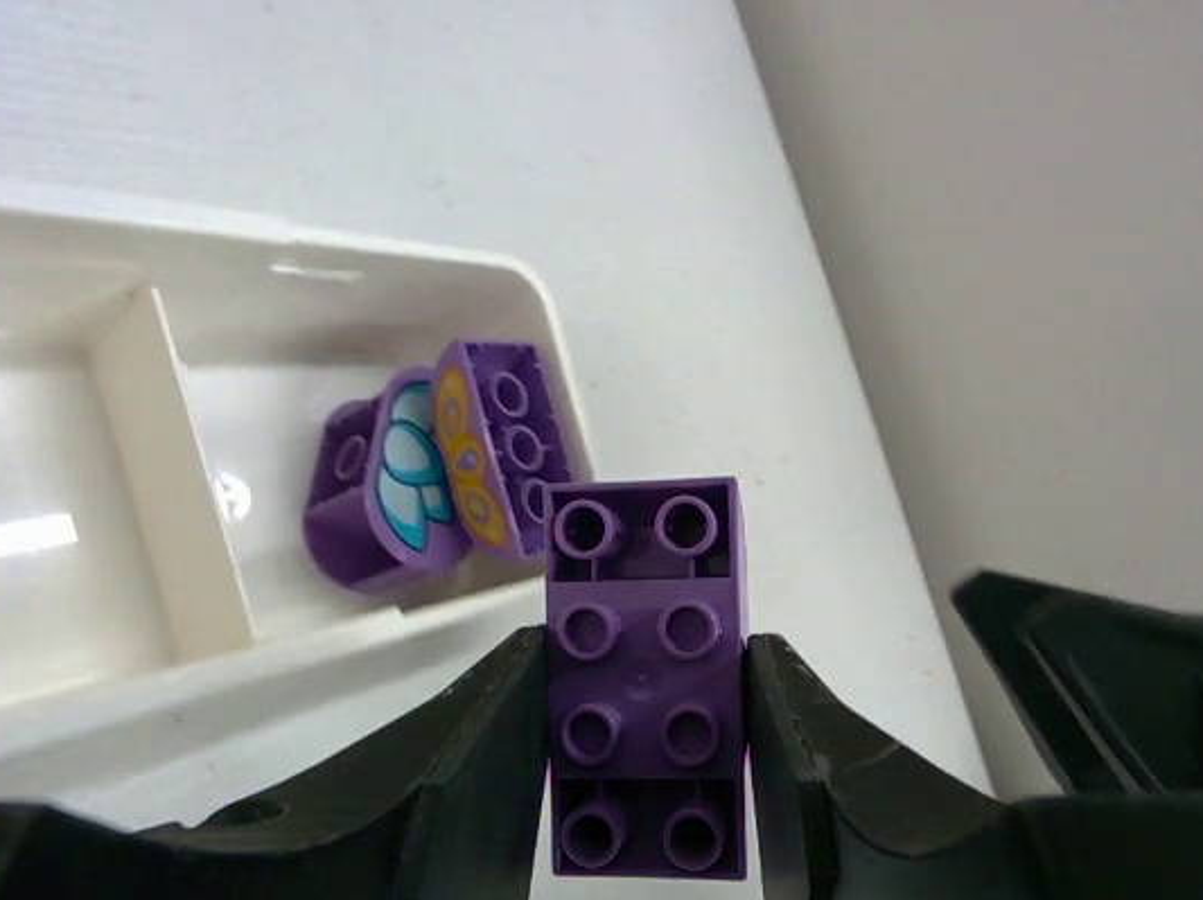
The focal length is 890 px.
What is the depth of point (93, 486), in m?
0.21
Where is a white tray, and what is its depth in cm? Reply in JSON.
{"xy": [163, 366], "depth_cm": 19.3}
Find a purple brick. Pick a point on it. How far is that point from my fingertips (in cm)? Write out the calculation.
Where the fingertips would meet: pixel (662, 650), depth ≈ 14.9 cm
Purple brick: pixel (644, 562), depth ≈ 14.6 cm
Forward = object depth - fingertip depth = 14.6 - 14.9 = -0.3 cm
Right of the fingertips ≈ -0.3 cm
Down from the fingertips ≈ -1.5 cm
Straight-line distance = sqrt(forward^2 + right^2 + down^2) = sqrt((-0.3)^2 + (-0.3)^2 + (-1.5)^2) = 1.6 cm
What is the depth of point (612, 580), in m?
0.14
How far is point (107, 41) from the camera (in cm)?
23.8
